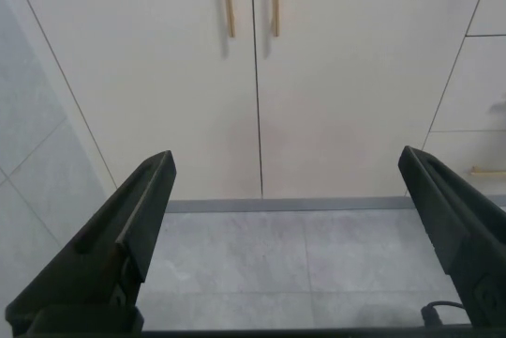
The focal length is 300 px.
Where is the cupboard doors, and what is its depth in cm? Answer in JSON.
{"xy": [342, 94], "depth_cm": 68.2}
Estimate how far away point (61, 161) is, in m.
0.673
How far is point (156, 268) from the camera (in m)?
0.874
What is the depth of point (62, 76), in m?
0.635
